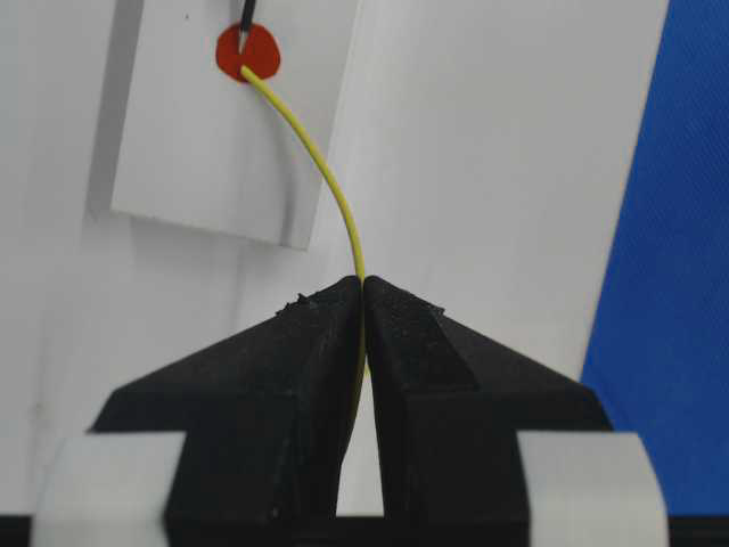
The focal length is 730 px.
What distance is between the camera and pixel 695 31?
21.3 cm

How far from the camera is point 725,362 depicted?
22.5 cm

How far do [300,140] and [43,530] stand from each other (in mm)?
140

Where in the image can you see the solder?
(329, 178)

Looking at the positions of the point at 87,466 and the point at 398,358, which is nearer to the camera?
the point at 87,466

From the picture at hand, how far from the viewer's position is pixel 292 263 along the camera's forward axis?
21.0cm

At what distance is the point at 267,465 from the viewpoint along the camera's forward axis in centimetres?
6.7

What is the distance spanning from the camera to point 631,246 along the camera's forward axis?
220 millimetres

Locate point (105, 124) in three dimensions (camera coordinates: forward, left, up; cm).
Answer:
(20.3, 6.9, 4.0)

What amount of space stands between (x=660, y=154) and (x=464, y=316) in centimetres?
7.6

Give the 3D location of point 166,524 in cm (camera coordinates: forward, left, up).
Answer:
(6.3, 1.6, -2.2)

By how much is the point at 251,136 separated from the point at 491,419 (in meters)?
0.133

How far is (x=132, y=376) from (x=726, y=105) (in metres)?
0.194

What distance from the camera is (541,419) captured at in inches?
2.87

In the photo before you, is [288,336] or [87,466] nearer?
[87,466]

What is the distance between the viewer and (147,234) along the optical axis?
0.679ft

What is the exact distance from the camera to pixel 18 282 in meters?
0.206

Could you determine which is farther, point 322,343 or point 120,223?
point 120,223
